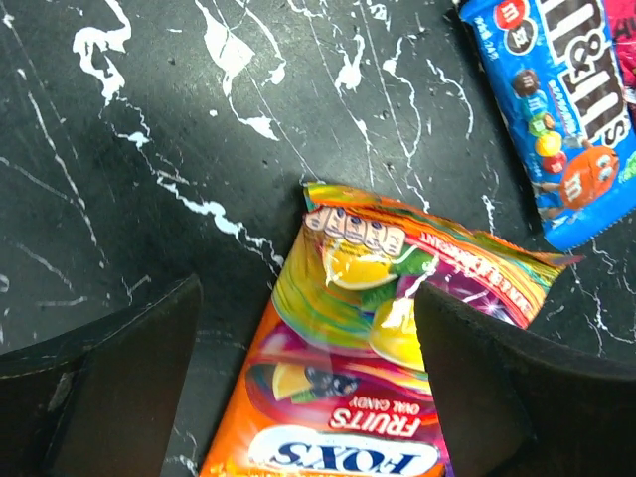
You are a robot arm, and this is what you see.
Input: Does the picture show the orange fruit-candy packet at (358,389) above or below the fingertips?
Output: Below
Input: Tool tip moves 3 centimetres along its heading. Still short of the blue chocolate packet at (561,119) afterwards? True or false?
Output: True
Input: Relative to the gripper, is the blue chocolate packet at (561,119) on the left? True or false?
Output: False
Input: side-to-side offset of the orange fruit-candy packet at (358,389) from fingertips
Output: 2.2 centimetres to the right
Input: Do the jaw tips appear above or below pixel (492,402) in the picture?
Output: Above
